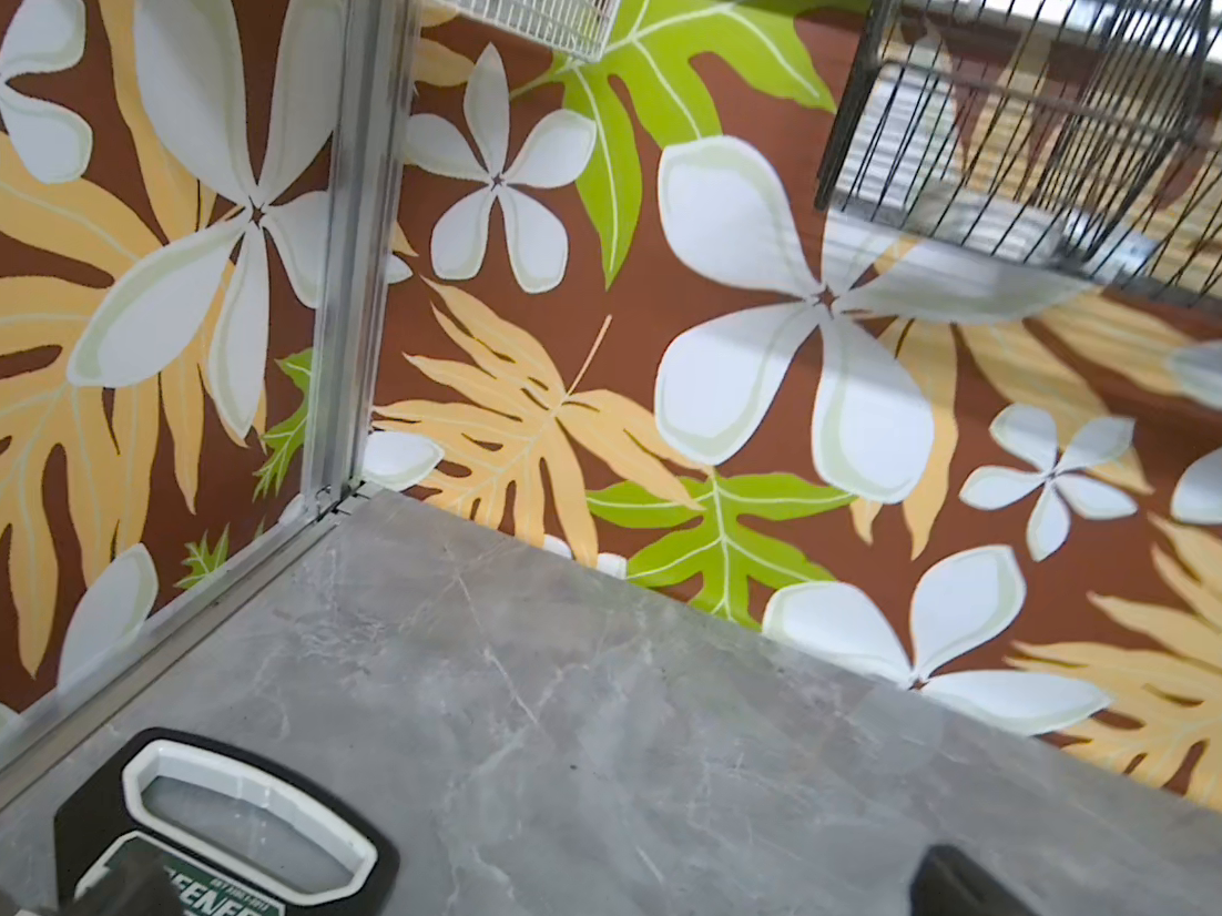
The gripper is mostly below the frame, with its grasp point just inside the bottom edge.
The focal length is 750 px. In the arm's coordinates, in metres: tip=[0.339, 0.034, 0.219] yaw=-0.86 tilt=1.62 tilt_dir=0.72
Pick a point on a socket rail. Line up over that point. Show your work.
Socket rail: at (230, 853)
Where the gripper would land: below the image
Offset right in the image ≈ -0.078 m
Offset up in the image ≈ 0.148 m
Image right, in the arm's axes = (cos(yaw), sin(yaw)) = (cos(-0.86), sin(-0.86)) = (0.652, -0.758)
Image up, in the arm's axes = (-sin(yaw), cos(yaw)) = (0.758, 0.652)
Move = offset right * image right + offset up * image up = -0.078 * (0.652, -0.758) + 0.148 * (0.758, 0.652) = (0.061, 0.156) m
Target = tip + move = (0.339, 0.034) + (0.061, 0.156) = (0.400, 0.190) m
Length of the move = sqrt(0.061^2 + 0.156^2) = 0.168 m
Lined up before the move (within 0.02 m)? 0.168 >= 0.02, so no
